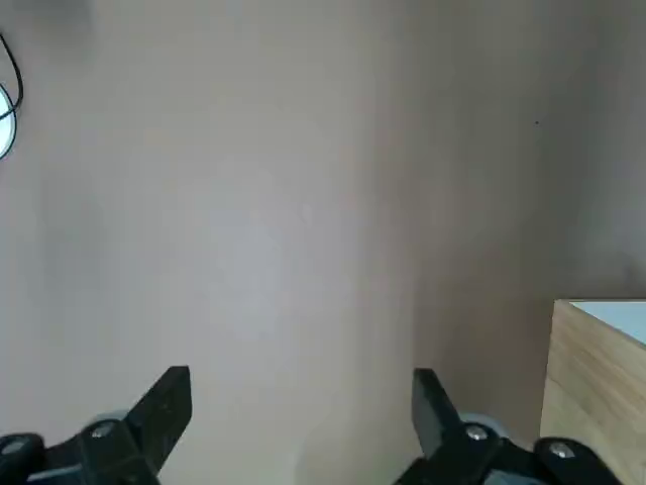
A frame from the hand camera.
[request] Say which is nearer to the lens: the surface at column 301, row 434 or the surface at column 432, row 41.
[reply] the surface at column 432, row 41
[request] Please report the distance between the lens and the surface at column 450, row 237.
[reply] about 58 cm
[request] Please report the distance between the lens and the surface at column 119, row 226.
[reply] about 59 cm
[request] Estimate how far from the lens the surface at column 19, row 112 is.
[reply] about 56 cm
